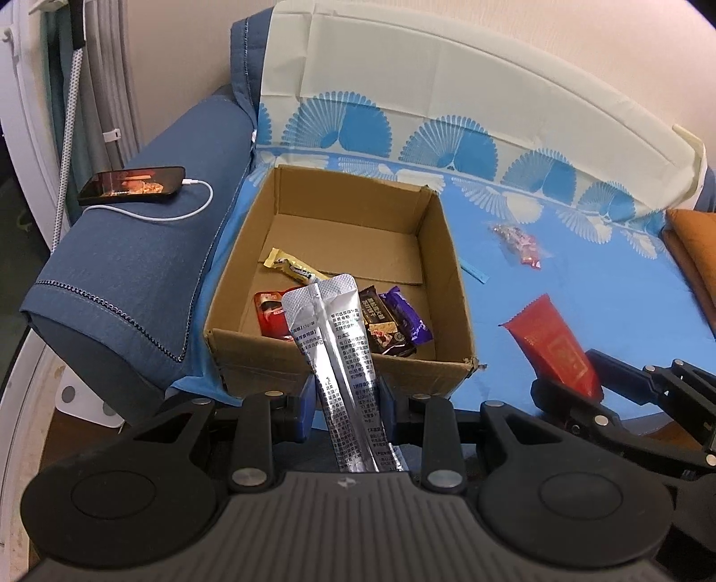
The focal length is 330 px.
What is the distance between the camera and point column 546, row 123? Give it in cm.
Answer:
68.1 cm
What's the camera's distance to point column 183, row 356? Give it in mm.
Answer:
364 mm
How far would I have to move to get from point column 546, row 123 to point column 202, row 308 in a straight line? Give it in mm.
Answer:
908 mm
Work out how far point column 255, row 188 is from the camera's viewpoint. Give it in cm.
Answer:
67.0 cm
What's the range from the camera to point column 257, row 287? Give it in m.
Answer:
0.462 m
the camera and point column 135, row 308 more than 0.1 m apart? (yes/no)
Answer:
yes
